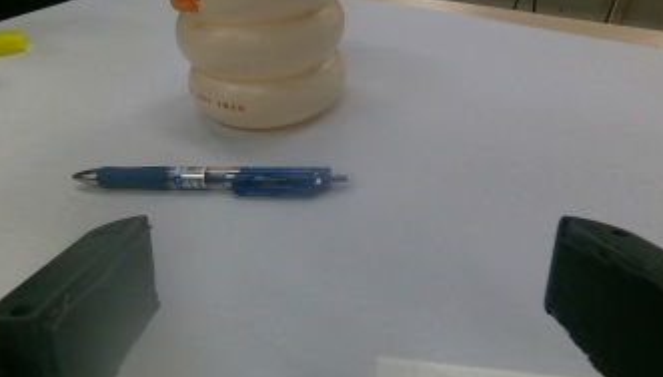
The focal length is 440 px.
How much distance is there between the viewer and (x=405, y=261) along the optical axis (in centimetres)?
18.4

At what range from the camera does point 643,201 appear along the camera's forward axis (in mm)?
208

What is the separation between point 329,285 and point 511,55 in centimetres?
25.7

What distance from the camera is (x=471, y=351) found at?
150mm

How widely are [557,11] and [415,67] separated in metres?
1.27

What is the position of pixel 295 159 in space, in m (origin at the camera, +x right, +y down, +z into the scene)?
(-0.020, -0.016, 0.244)

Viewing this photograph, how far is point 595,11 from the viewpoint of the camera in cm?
130.4

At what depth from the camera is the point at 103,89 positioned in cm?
32.5

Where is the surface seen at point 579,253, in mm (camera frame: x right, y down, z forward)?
(48, 13, 86)

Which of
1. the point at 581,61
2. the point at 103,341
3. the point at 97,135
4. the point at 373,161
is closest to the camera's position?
the point at 103,341

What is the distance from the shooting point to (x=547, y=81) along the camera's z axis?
0.997 ft

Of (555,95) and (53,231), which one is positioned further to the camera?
(555,95)

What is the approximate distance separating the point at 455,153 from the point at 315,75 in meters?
0.09

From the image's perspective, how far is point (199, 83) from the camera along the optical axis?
25.9 cm

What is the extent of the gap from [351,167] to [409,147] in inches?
1.47

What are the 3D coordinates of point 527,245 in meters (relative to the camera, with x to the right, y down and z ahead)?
(0.083, 0.024, 0.188)

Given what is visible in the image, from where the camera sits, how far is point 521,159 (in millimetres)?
237

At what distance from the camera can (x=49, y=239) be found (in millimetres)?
199

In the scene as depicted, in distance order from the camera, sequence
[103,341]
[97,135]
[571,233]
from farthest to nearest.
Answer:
[97,135] → [571,233] → [103,341]

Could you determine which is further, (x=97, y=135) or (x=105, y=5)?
(x=105, y=5)

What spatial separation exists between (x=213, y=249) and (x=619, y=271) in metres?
0.15

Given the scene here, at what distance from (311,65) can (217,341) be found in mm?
163

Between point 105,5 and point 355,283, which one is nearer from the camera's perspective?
point 355,283
